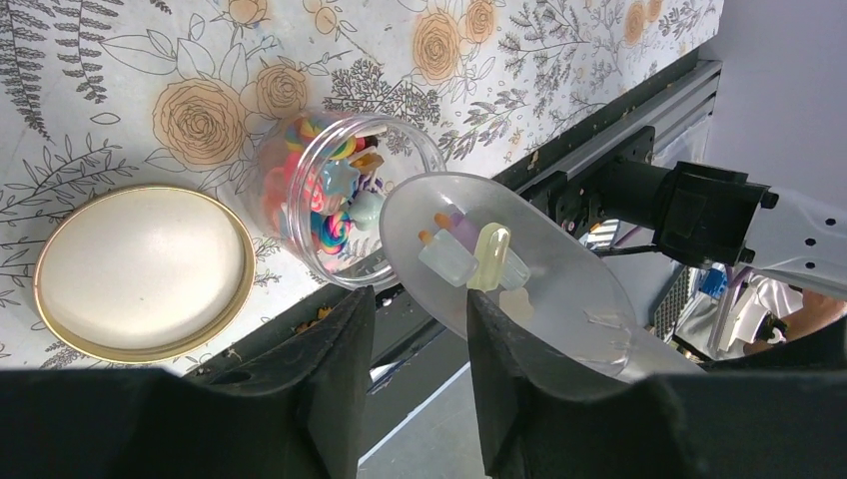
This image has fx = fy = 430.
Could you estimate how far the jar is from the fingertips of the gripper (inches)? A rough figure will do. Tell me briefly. Straight-line range from the fingertips to the jar: 3 in.
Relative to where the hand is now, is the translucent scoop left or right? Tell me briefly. The side of the gripper that the translucent scoop is on is the right.
